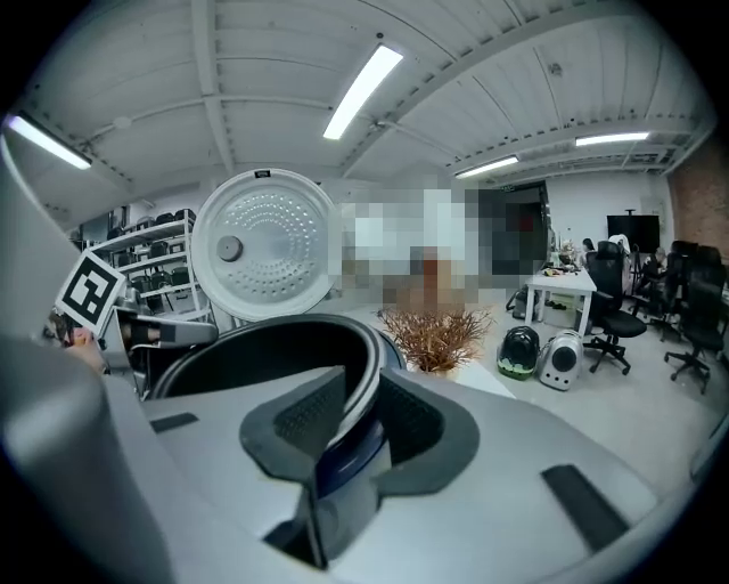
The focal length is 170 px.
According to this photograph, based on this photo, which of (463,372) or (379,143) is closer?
(463,372)

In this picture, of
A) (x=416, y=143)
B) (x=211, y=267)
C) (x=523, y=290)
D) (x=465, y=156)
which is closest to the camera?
(x=211, y=267)

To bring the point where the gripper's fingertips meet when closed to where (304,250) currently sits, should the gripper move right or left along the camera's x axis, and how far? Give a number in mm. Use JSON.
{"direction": "left", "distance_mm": 97}

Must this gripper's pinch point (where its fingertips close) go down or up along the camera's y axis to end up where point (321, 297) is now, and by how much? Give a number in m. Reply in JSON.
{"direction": "up", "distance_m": 0.033}

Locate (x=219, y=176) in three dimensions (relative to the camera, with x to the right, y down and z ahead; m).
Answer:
(-2.310, -1.756, 1.994)

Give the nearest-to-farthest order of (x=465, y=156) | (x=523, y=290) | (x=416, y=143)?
(x=523, y=290), (x=416, y=143), (x=465, y=156)

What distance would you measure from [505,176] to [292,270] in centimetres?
473.0

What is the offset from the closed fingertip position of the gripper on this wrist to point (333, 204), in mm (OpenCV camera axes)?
(-47, -197, 181)

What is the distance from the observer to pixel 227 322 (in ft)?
7.55

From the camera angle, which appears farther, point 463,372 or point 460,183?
point 460,183

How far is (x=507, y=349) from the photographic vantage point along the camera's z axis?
3.595 ft

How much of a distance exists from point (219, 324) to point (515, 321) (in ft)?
14.43

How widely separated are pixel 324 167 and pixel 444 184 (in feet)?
7.97

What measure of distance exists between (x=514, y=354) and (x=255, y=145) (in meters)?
3.81

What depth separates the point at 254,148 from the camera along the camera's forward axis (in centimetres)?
188.4

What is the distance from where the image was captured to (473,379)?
34.1 cm

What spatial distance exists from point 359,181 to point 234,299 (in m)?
3.68

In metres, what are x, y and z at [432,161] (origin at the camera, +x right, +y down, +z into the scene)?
(1.340, -2.421, 2.799)

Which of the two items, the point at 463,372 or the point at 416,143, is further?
the point at 416,143

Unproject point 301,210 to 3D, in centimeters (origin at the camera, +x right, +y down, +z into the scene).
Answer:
(-11.0, -13.4, 28.2)

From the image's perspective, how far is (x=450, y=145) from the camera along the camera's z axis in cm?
224.3

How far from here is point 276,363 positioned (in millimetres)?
180

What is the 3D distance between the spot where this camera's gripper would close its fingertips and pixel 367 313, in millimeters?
3051

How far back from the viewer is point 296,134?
1.81m

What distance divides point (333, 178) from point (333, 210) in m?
3.32

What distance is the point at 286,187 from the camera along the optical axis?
266mm

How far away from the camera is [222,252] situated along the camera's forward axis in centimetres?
23.5
